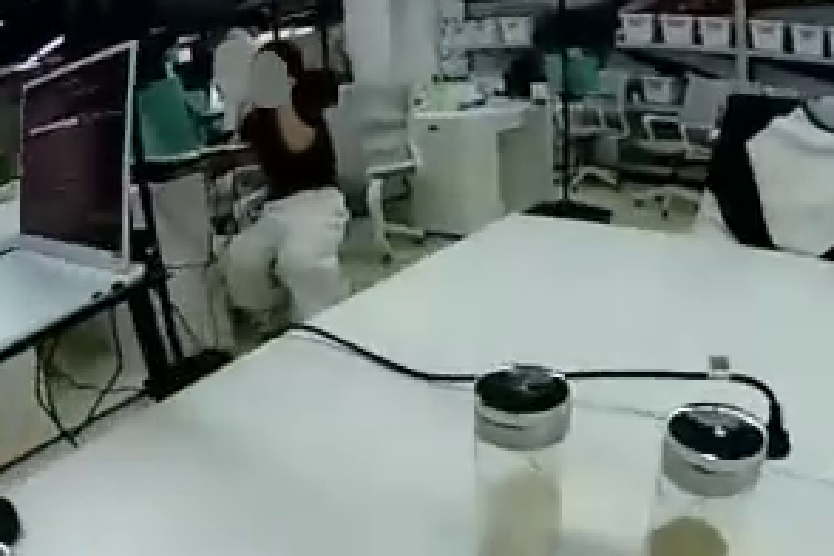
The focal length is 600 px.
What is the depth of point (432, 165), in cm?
334.1
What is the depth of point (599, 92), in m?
3.385
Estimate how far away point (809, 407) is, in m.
0.467
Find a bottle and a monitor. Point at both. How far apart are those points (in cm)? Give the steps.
Bottle: pixel (520, 404), depth ≈ 30.7 cm
Monitor: pixel (78, 106), depth ≈ 57.8 cm
Difference across the image ≈ 54.3 cm
Depth difference = 57.8 − 30.7 = 27.1 cm
Straight-line distance = √(difference across the image² + depth difference²) = √(54.3² + 27.1²) = 60.7 cm
